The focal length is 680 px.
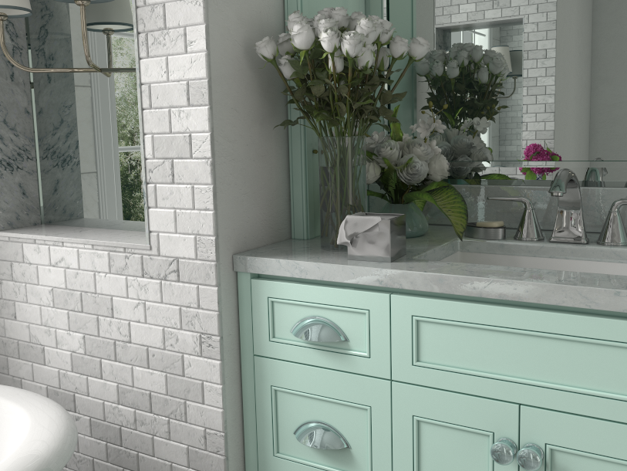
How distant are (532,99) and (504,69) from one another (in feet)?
0.41

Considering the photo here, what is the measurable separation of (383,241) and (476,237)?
1.44 feet

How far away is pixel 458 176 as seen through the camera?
2217mm

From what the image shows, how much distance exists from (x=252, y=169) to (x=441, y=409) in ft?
2.63

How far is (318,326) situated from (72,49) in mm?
1249

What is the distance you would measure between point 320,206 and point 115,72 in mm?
806

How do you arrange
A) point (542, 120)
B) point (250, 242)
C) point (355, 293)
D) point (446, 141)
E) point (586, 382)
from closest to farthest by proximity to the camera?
point (586, 382) < point (355, 293) < point (250, 242) < point (542, 120) < point (446, 141)

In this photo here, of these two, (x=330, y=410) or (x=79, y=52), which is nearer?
(x=330, y=410)

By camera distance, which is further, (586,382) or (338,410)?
(338,410)

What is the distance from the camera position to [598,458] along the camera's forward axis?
143cm

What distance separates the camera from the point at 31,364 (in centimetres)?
224

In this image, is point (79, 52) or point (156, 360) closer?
point (156, 360)

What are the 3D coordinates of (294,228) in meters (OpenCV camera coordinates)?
(-0.06, -0.02, 2.06)

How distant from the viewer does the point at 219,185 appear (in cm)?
177

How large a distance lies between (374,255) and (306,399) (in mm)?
424

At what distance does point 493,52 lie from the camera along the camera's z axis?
2.12 m

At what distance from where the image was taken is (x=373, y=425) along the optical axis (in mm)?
1690

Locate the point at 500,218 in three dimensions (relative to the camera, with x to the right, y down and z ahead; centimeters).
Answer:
(59, -5, 217)

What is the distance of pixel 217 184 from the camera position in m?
1.76

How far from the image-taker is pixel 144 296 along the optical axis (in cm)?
192

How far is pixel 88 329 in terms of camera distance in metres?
2.07

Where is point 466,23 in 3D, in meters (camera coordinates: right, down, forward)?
(0.48, -0.66, 2.14)

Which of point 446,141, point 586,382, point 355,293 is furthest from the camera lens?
point 446,141
